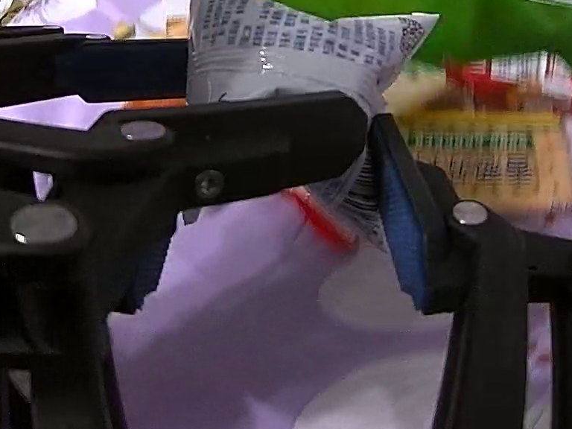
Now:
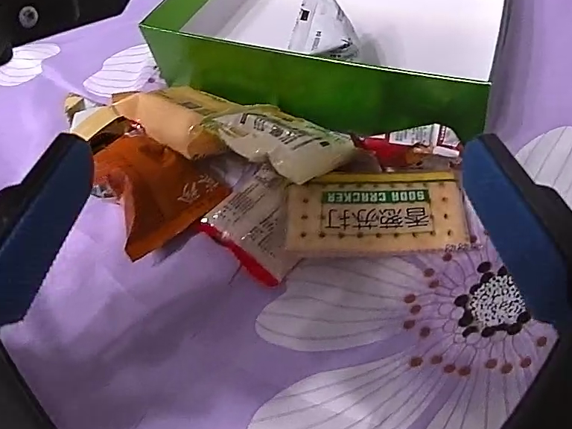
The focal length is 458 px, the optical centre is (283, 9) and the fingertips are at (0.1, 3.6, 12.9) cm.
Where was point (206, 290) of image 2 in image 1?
[267, 254]
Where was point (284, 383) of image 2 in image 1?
[345, 370]
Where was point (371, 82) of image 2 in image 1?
[466, 5]
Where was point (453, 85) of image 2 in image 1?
[561, 11]
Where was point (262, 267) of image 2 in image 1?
[332, 226]
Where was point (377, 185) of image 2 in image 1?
[473, 129]
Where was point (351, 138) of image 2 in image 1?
[444, 69]
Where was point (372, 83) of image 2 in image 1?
[467, 7]
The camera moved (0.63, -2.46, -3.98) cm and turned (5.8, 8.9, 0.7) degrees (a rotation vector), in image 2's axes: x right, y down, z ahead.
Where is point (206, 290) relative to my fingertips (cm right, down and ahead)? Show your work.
Same point in image 1: (267, 254)
Lens distortion: too large to triangulate
Depth ~ 22.3 cm
Right of the camera ~ -4.4 cm
Down from the camera ~ 16.1 cm
From the fingertips = (right, down, depth) - fingertips = (-4.4, 16.1, 22.3) - (0.1, 3.6, 12.9) = (-4.5, 12.5, 9.4) cm
Between the fingers? no
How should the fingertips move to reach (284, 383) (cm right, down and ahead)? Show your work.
Same point in image 1: (345, 370)
Lens distortion: too large to triangulate
Depth ~ 16.9 cm
Right of the camera ~ 0.0 cm
Down from the camera ~ 18.5 cm
From the fingertips = (right, down, depth) - fingertips = (0.0, 18.5, 16.9) - (0.1, 3.6, 12.9) = (-0.1, 14.9, 4.0) cm
Between the fingers? no
